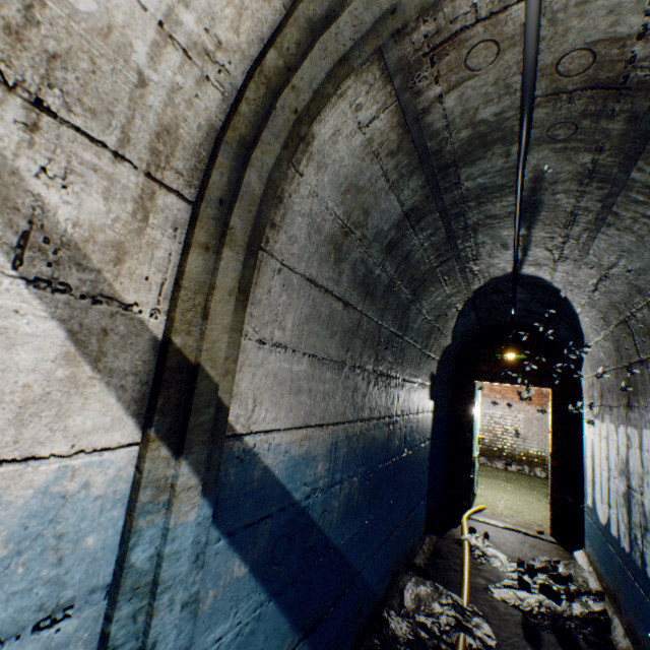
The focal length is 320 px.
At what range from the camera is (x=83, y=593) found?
728 millimetres

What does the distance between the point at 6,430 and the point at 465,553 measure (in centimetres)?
457

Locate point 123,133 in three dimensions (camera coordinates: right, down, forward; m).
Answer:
(-0.47, -0.44, 0.75)

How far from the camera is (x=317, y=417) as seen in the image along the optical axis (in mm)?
1609

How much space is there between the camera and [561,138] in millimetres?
1519

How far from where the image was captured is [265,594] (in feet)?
4.23

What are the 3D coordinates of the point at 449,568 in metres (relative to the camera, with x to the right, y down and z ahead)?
(1.34, 2.63, 3.51)

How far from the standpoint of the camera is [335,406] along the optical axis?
5.84 ft

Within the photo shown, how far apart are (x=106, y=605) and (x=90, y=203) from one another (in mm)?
934

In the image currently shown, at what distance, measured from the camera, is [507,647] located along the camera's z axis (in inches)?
97.5

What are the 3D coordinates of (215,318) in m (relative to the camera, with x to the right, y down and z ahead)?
(-0.32, -0.02, 0.96)

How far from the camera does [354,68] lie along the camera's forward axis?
109cm

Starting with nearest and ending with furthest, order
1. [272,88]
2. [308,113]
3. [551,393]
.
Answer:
[272,88] < [308,113] < [551,393]

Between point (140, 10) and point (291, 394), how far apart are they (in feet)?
4.08

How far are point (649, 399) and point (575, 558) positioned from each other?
3053mm

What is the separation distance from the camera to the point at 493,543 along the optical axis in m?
4.25

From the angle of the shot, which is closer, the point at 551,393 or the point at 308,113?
the point at 308,113

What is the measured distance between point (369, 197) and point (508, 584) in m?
4.01

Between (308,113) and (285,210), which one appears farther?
(285,210)

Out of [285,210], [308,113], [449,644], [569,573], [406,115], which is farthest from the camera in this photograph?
[569,573]

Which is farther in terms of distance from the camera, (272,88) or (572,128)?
(572,128)

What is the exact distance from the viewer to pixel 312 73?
1.00 m

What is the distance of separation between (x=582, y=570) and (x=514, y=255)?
3.73 meters
